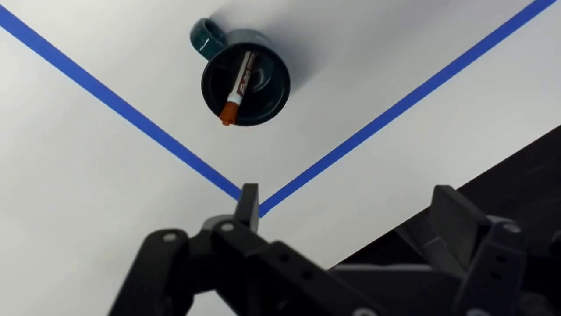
The maker near (239, 83) — depth? (in centimeters) Leave out the unit.

39.1

The spot at (165, 172) — depth? (in centimeters) Leave out the unit.

54.1

The spot at (118, 299) — depth? (in centimeters) Leave out the unit.

8.2

The spot at (178, 131) — depth? (in centimeters) Leave out the unit.

50.0

The spot at (492, 161) — depth? (in centimeters) Leave out the unit.

61.8

